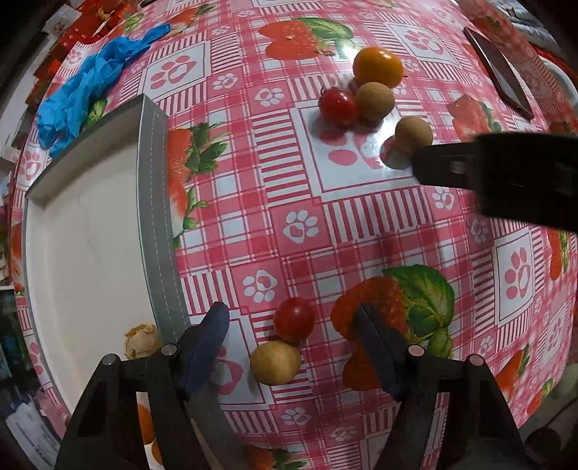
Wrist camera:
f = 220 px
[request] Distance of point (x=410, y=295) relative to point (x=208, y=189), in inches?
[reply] ~5.5 in
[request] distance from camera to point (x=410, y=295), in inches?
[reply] ~4.7 in
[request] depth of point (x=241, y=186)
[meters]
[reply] ~0.126 m
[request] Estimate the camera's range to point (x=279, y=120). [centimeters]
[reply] ~12.7 cm
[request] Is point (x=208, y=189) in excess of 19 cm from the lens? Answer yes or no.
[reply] no
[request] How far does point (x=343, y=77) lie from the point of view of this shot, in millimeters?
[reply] ~127 mm
